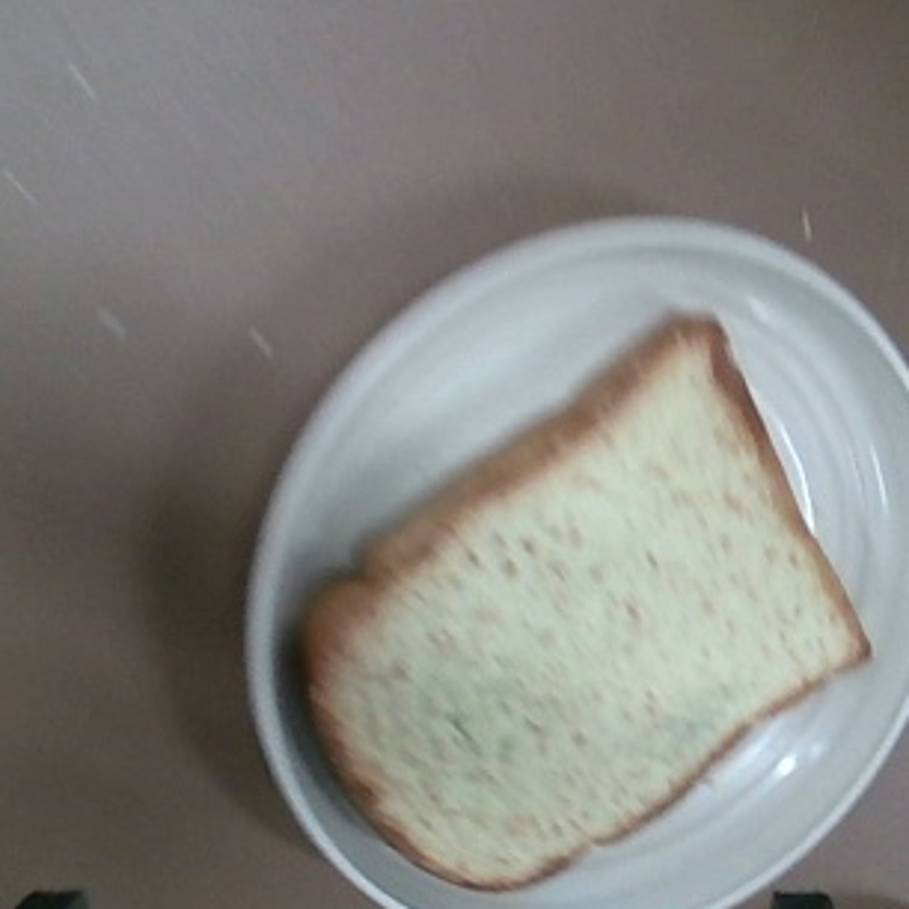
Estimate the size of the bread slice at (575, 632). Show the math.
Physical size ≈ 13.9 cm
Opposite edges: (353, 800), (783, 476)
Size in the image = √((783 - 353)² + (800 - 476)²) = 538 px
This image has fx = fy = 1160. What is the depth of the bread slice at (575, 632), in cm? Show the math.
Distance from the camera = focal length × physical size / size in the image = 1160 × 13.9 / 538 = 30.0 cm
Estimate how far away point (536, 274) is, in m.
0.275
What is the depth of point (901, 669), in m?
0.343
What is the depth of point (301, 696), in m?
0.278
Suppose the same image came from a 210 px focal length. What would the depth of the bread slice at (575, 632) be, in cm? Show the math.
Distance from the camera = focal length × physical size / size in the image = 210 × 13.9 / 538 = 5.4 cm
